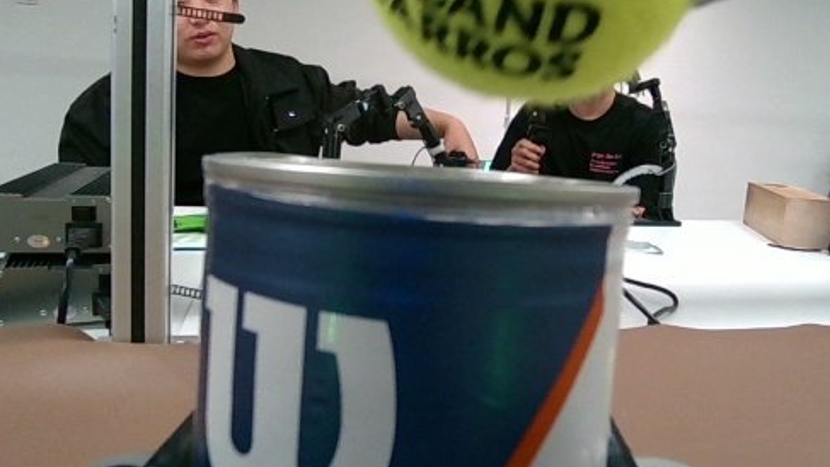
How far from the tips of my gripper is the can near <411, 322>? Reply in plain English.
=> The straight-line distance between the gripper tips and the can near <411, 322> is 88 mm.
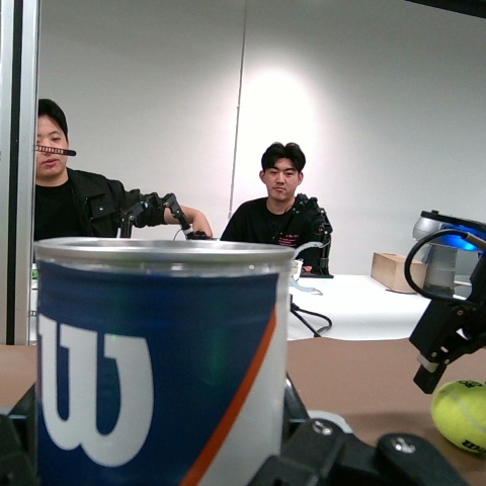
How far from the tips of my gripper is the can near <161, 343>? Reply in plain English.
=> The straight-line distance between the gripper tips and the can near <161, 343> is 86 mm.
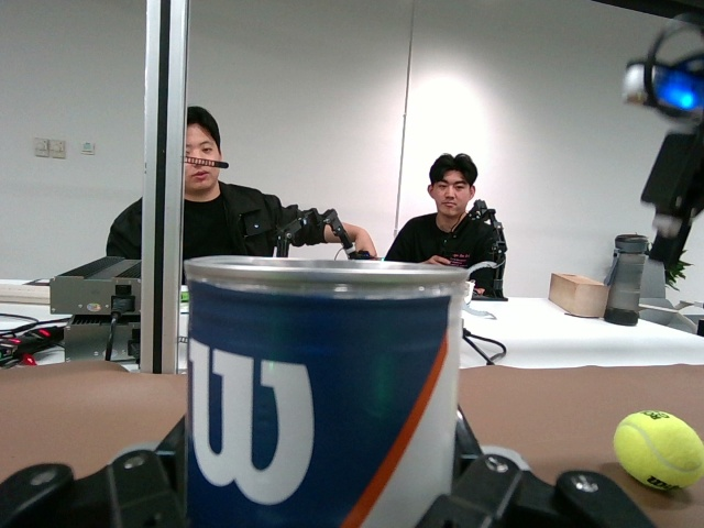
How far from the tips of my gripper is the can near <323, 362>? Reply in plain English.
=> The straight-line distance between the gripper tips and the can near <323, 362> is 91 mm.
